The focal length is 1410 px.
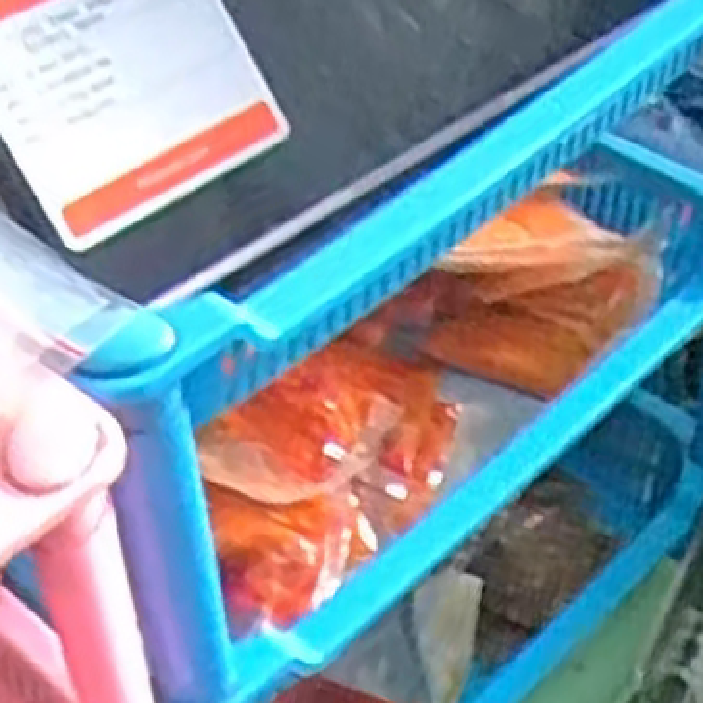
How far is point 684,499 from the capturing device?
2.070 ft

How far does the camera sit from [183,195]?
15.35 inches

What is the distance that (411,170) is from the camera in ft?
1.385

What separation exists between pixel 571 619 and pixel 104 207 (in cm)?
30.4

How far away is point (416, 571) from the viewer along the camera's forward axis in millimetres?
462

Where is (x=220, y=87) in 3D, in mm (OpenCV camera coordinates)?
(-36, -74, 397)

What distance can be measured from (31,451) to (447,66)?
0.662 feet

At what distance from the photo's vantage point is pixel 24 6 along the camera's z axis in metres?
0.373

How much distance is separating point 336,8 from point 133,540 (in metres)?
0.168

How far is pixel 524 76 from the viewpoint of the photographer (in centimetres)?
44.7

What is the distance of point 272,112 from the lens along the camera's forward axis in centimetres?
40.3

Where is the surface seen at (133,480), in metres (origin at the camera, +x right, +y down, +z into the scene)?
(-0.051, 0.031, 0.341)

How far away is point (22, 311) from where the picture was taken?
0.319m

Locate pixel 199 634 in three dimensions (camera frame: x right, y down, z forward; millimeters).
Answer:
(-42, 79, 398)

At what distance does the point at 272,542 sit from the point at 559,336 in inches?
6.28

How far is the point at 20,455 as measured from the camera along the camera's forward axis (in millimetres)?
296
